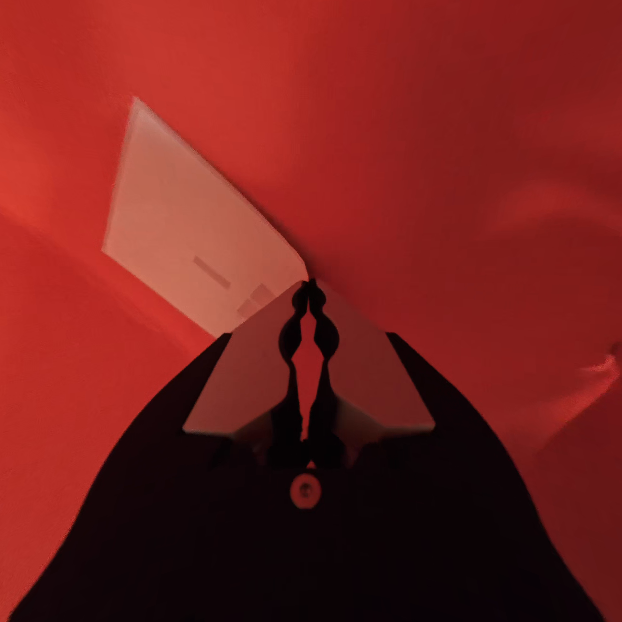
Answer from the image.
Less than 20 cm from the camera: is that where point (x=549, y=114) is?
yep
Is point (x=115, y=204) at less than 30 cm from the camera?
yep
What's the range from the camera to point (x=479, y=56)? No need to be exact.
about 11 cm
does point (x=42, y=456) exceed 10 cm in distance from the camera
yep
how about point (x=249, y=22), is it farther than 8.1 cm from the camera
yep
